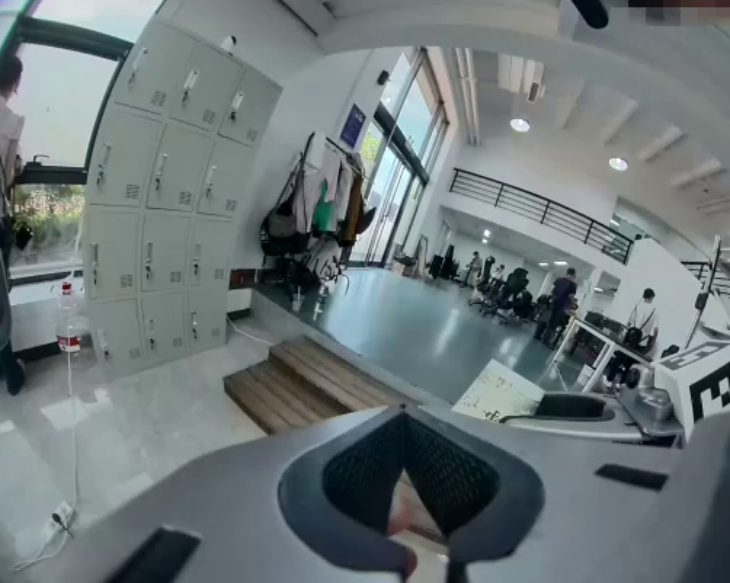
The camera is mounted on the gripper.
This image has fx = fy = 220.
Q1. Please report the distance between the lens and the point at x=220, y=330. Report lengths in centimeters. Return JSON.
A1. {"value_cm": 154.9}

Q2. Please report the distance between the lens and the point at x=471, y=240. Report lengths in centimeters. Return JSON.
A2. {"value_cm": 678.2}

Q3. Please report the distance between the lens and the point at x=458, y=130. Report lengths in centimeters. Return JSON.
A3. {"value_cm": 557.2}

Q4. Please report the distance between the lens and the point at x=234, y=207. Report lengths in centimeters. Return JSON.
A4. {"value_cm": 130.6}

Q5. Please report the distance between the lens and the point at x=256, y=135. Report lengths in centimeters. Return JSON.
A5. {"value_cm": 118.8}

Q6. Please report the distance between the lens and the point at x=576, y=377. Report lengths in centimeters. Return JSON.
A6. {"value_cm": 215.8}

